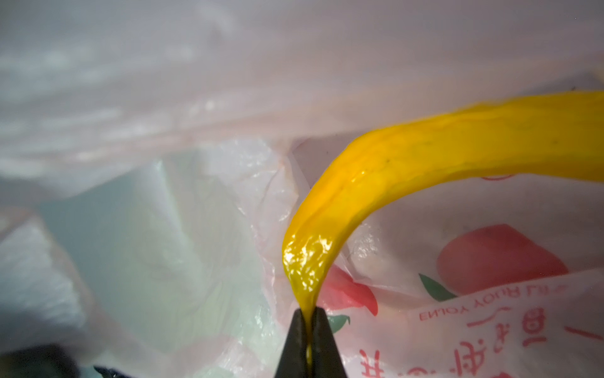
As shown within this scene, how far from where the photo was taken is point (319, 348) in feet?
0.230

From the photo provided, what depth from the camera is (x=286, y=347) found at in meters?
0.071

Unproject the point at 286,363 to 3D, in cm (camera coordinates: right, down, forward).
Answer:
(-0.6, 4.7, 6.4)

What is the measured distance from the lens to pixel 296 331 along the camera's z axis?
0.078 meters

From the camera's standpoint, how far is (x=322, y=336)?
7.5 cm

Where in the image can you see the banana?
(425, 164)

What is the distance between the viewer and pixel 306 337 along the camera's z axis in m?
0.079

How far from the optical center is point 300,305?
0.098 m

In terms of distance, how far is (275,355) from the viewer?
16.7 cm

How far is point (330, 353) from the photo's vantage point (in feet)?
0.222
